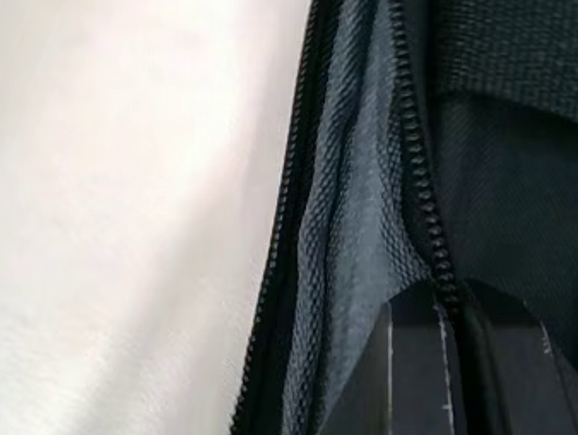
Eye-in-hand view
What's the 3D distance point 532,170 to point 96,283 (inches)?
I get 3.0 inches.

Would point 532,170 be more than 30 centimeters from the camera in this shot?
No

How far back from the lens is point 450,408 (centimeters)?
6.4 centimeters from the camera.

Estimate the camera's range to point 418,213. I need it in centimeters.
It's roughly 9.4 centimeters from the lens.

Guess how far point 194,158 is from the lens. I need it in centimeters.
Maybe 12.5 centimeters.

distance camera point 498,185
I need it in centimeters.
10.5 centimeters or so.

